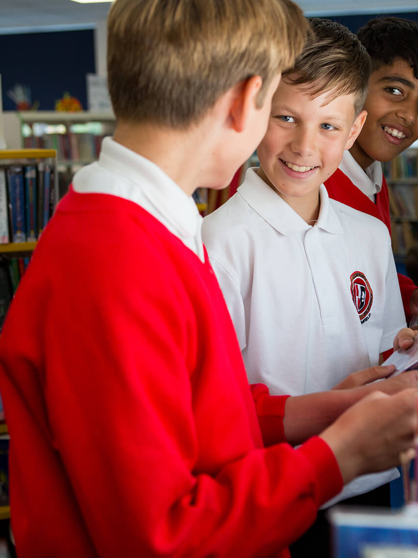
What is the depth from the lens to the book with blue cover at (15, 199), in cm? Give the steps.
Edge pixels: (14, 166), (18, 242)
Real size parallel to the image plane ≈ 28.0 cm
Size in the image = √((18 - 14)² + (242 - 166)²) = 76 px
Focal length ≈ 680 px
Distance from the camera = focal length × real size / size in the image = 680 × 28.0 / 76 = 250.5 cm
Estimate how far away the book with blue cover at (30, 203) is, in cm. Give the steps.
Edge pixels: (30, 165), (30, 241)
Real size parallel to the image plane ≈ 27.9 cm
Size in the image = 241 - 165 = 76 px
Distance from the camera = focal length × real size / size in the image = 680 × 27.9 / 76 = 249.6 cm
